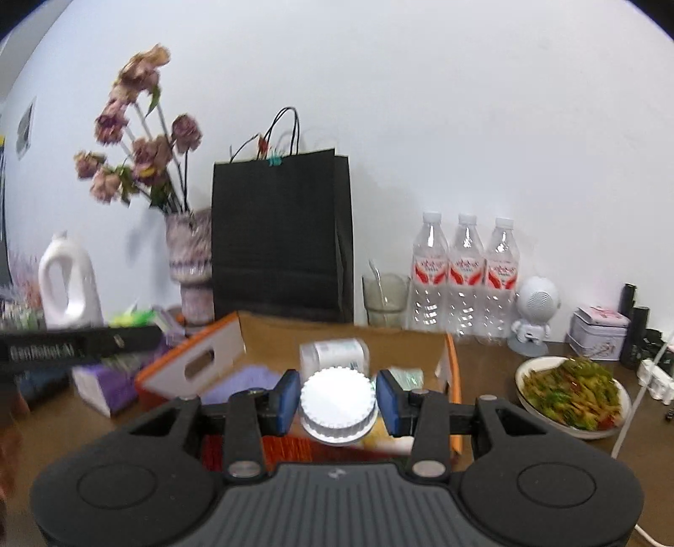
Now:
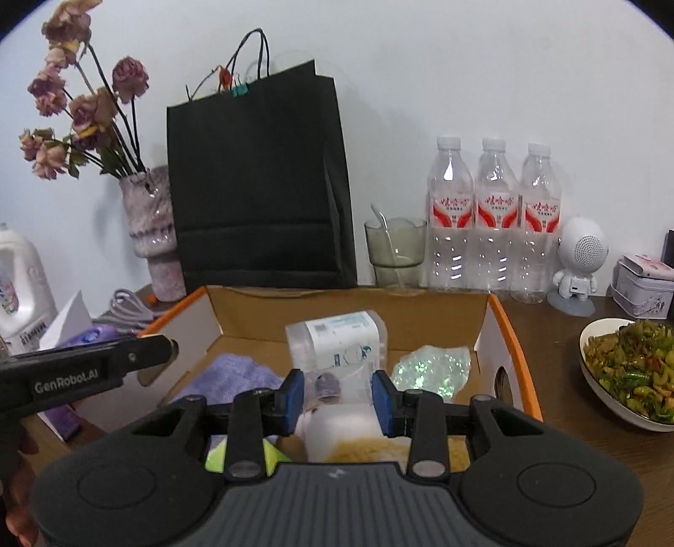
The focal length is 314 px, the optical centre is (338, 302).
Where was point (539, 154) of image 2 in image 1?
[503, 226]
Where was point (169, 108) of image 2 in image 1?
[216, 164]
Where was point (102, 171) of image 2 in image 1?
[151, 205]
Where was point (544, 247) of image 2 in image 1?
[507, 301]
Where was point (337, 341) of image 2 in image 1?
[335, 357]
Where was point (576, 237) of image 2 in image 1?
[530, 293]
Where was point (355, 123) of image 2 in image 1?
[361, 195]
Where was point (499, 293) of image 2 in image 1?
[466, 337]
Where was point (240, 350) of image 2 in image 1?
[259, 364]
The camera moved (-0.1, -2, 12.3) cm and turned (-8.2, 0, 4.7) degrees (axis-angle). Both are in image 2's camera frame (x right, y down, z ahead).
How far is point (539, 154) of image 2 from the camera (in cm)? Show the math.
Same point in image 1: (503, 226)
Lens distortion: too large to triangulate
Depth ≈ 31.6 cm
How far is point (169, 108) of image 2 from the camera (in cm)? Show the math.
Same point in image 1: (216, 164)
Lens distortion: too large to triangulate
Depth ≈ 34.8 cm
